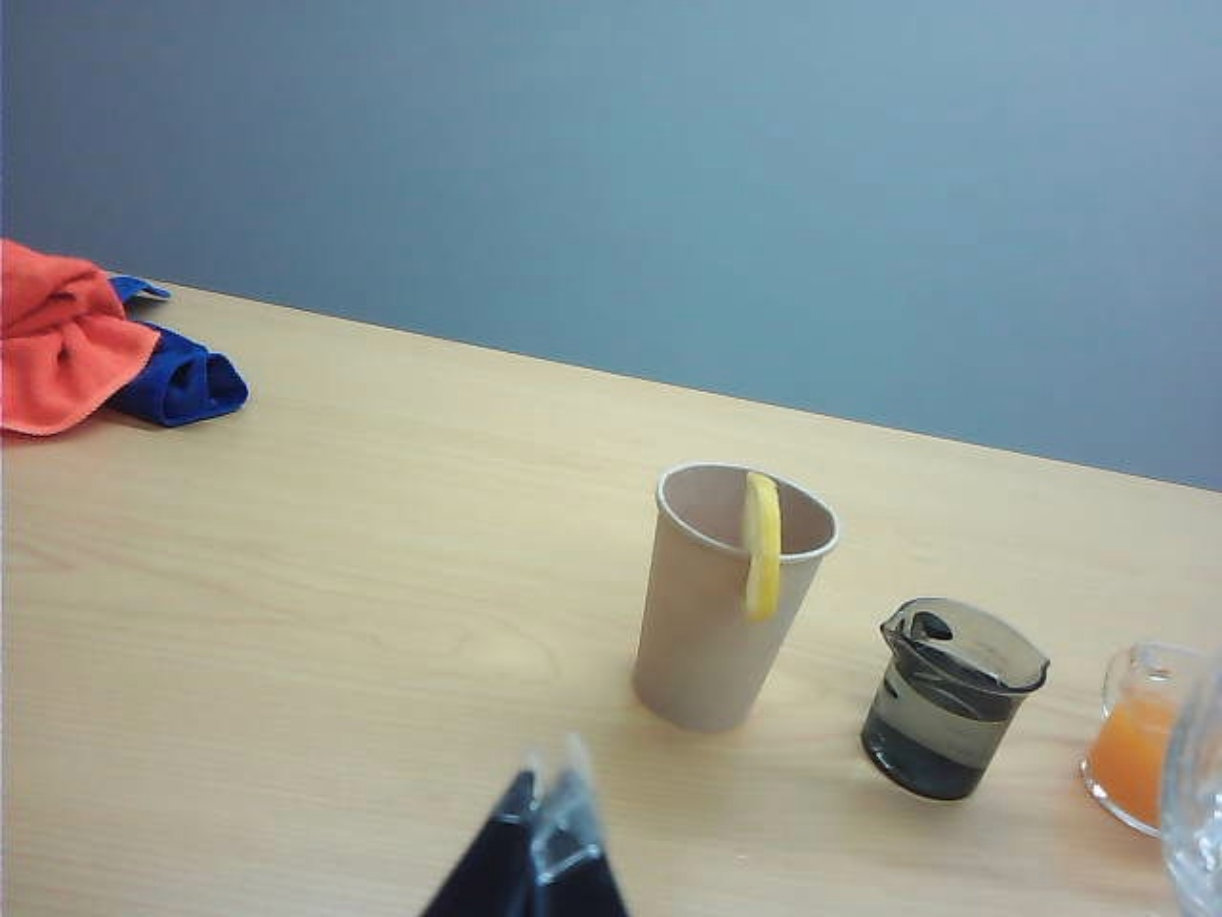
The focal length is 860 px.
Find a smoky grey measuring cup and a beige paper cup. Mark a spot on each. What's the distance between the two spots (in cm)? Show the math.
Smoky grey measuring cup: pixel (949, 698), depth ≈ 33.3 cm
Beige paper cup: pixel (724, 598), depth ≈ 31.8 cm
Difference across the image ≈ 9.6 cm
Depth difference = 33.3 − 31.8 = 1.5 cm
Total distance = √(difference across the image² + depth difference²) = √(9.6² + 1.5²) = 9.7 cm
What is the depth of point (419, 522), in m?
0.46
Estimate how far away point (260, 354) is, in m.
0.62
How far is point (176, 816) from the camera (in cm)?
27.5
